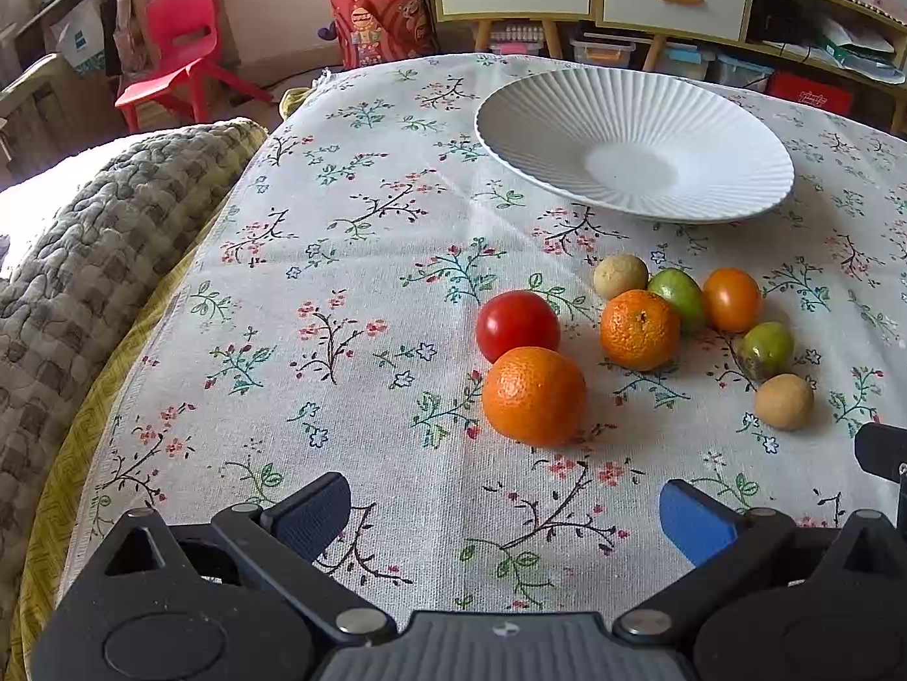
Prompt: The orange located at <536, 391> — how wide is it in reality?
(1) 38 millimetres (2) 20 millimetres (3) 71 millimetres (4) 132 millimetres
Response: 1

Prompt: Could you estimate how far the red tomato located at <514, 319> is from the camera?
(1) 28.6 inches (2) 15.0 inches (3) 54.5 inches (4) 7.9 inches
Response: 4

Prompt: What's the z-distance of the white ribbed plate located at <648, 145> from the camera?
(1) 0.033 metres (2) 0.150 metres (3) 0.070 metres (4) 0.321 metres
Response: 4

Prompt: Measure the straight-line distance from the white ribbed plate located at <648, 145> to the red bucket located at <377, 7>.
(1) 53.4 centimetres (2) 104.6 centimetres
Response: 2

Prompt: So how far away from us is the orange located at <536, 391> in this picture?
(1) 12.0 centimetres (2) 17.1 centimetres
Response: 2

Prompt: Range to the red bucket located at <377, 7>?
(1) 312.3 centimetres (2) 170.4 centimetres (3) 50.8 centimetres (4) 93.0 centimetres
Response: 4

